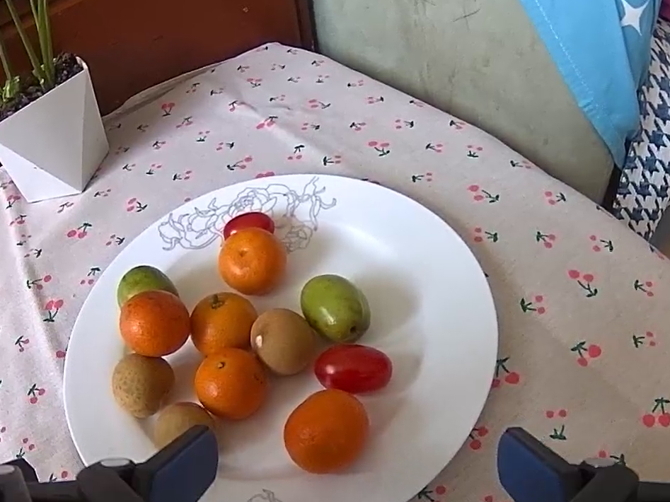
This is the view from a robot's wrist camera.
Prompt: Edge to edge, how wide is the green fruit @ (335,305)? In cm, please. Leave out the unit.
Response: 3.4

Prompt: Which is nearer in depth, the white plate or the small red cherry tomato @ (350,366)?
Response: small red cherry tomato

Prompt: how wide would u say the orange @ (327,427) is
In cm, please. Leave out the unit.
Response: 3.3

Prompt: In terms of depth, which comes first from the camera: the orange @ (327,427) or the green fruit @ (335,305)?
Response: orange

